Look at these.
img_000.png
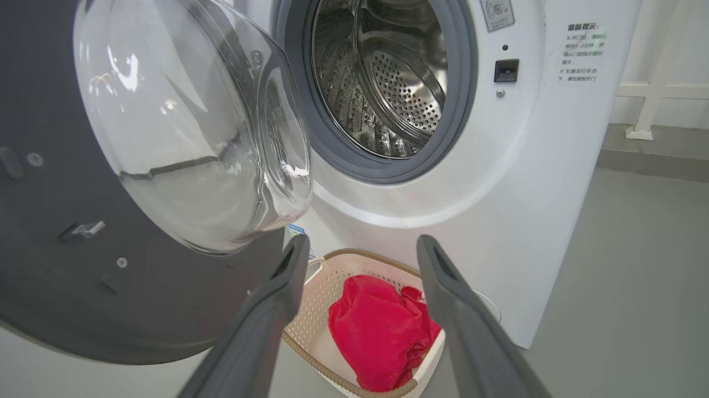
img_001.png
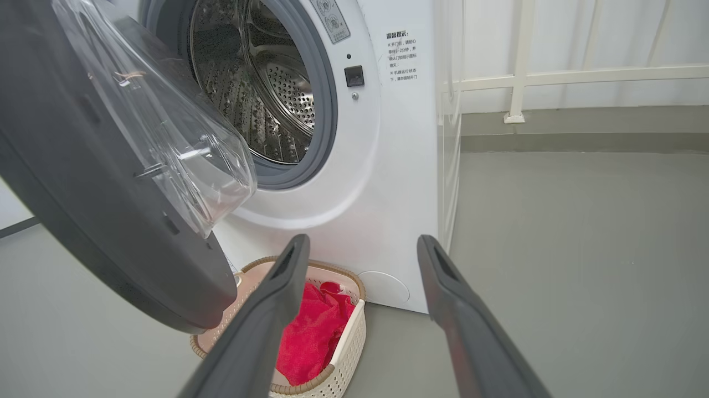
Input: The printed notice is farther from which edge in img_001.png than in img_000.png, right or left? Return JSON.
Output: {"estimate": "right"}
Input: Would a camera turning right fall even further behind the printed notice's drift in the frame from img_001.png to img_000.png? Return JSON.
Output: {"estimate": "no"}
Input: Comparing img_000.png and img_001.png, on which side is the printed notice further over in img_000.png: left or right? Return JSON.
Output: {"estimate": "right"}
